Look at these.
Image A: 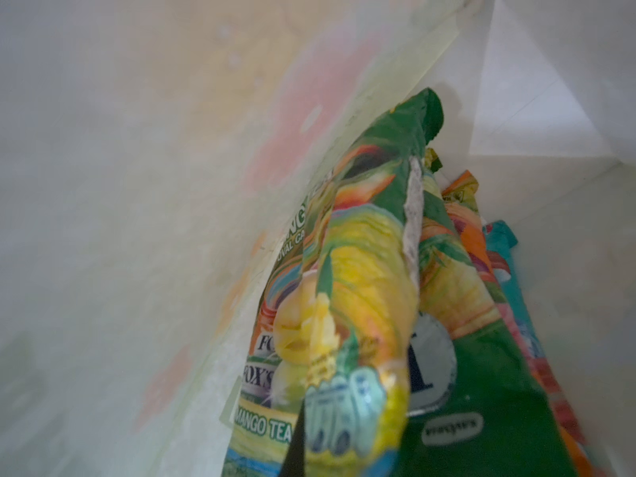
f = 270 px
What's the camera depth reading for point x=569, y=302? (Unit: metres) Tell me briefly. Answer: Looks like 0.145 m.
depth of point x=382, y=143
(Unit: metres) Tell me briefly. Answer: That's 0.094 m.
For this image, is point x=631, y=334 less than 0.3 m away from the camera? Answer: yes
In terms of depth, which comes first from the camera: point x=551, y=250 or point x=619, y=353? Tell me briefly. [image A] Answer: That would be point x=619, y=353.
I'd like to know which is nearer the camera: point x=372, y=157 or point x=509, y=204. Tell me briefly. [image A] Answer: Pretty sure it's point x=372, y=157.
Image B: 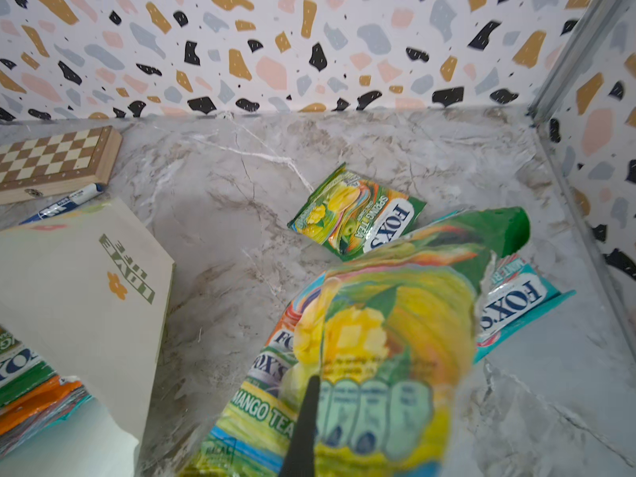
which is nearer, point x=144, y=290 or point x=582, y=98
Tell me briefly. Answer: Point x=144, y=290 is closest.
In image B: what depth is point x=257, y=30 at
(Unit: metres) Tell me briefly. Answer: Close to 0.448 m.
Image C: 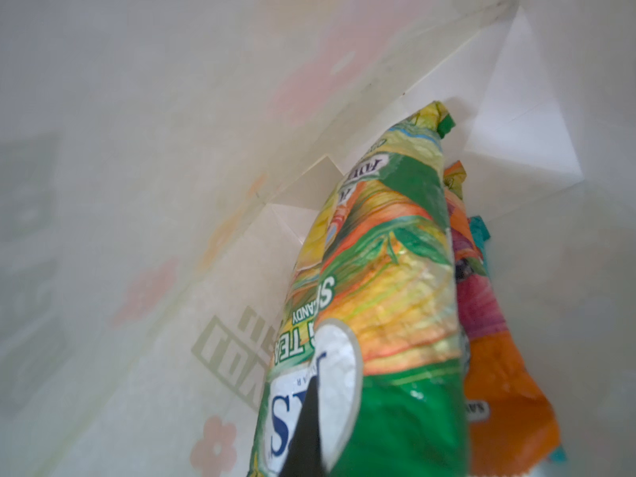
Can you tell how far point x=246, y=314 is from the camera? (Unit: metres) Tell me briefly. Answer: That's 0.178 m.
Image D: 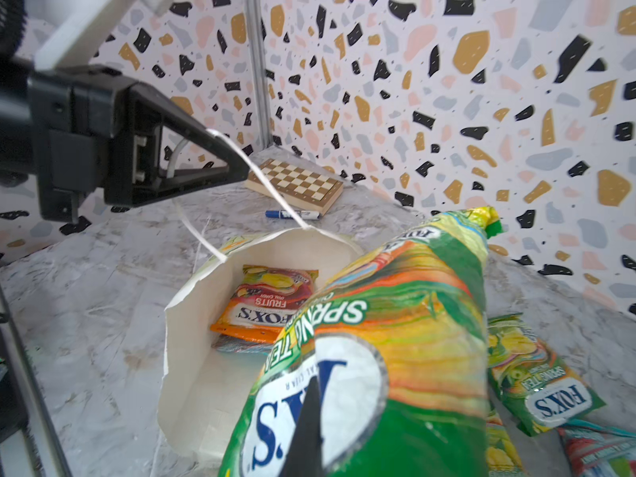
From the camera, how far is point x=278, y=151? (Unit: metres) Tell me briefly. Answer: I'd estimate 0.878 m.
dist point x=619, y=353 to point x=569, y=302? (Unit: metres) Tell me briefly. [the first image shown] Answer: Around 0.027 m.
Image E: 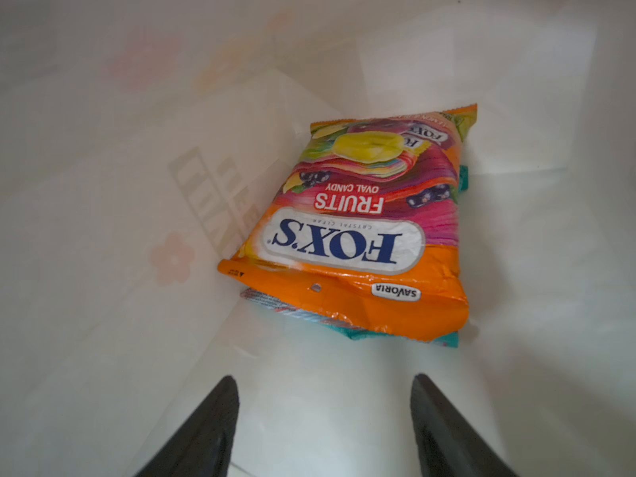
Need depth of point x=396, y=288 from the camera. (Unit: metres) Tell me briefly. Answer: Around 0.143 m.
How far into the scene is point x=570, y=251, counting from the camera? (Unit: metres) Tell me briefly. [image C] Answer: The depth is 0.159 m.
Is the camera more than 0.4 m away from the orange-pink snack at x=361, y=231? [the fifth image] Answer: no
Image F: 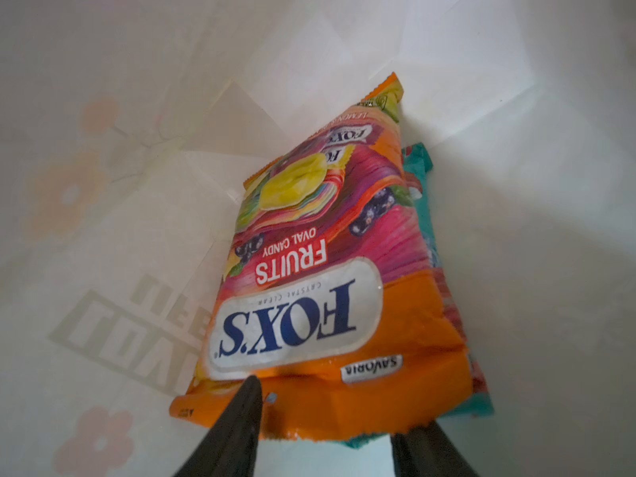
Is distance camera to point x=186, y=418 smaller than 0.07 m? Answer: no
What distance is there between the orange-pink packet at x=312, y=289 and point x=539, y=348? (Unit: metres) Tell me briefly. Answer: About 0.107 m, straight-line.
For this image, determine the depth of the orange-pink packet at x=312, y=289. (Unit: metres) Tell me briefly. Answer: Approximately 0.119 m.
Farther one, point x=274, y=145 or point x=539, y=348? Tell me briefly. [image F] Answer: Point x=274, y=145.
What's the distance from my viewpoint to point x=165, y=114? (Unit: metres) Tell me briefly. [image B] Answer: Maybe 0.595 m.
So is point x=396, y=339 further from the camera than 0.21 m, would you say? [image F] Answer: no
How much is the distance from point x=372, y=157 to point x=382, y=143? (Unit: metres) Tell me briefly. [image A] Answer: Roughly 0.008 m.
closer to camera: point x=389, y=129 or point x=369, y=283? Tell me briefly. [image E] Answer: It looks like point x=369, y=283 is nearer.
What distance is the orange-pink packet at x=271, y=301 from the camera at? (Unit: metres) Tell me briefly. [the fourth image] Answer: Depth: 0.387 m.
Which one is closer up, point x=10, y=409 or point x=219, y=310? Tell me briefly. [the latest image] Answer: Point x=10, y=409 is nearer.
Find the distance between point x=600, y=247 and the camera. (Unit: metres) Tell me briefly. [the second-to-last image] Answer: Roughly 0.161 m from the viewpoint.
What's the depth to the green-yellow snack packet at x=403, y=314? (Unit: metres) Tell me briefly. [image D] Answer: Roughly 0.092 m from the viewpoint.
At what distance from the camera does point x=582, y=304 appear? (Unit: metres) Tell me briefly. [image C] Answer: 0.148 m, roughly.
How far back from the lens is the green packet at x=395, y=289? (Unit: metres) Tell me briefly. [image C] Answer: About 0.068 m from the camera.
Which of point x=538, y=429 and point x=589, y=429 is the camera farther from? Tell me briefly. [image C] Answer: Point x=589, y=429 is further.
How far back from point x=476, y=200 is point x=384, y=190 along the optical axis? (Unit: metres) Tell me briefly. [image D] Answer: by 0.148 m
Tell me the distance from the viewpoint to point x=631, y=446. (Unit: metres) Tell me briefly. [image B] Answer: Its depth is about 0.242 m.
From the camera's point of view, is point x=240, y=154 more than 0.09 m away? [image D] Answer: yes
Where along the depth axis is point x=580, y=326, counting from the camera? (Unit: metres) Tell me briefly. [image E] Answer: 0.153 m from the camera.
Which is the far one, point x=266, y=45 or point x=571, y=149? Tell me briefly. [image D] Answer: Point x=266, y=45 is more distant.
